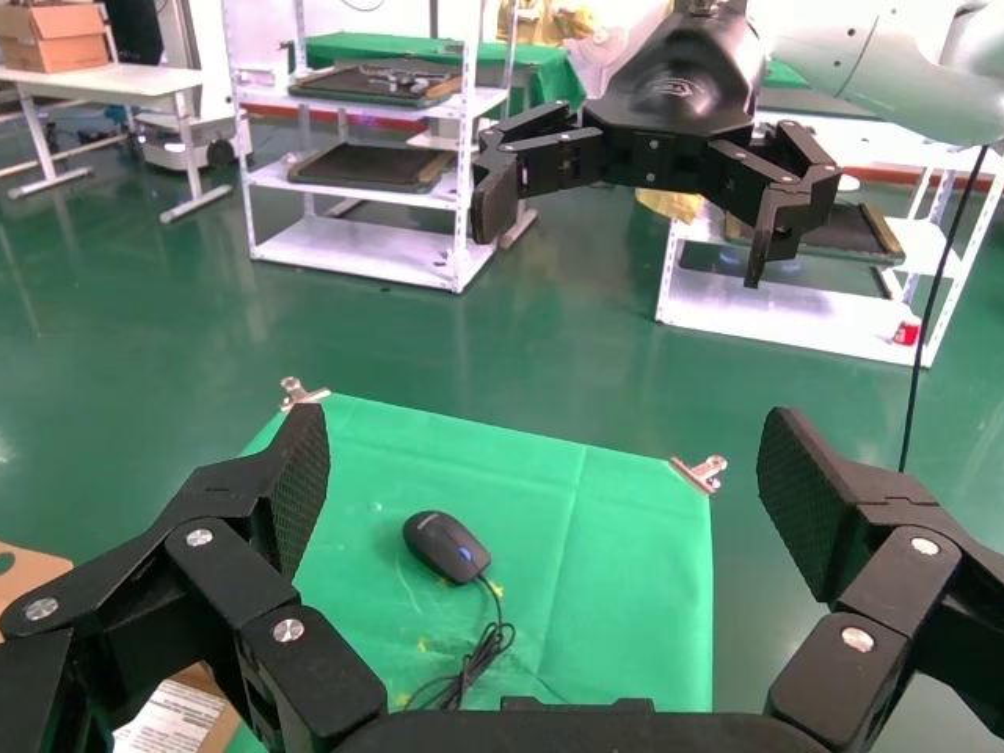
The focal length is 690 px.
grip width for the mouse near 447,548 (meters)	0.052
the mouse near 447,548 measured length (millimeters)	95
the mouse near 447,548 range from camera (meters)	0.692
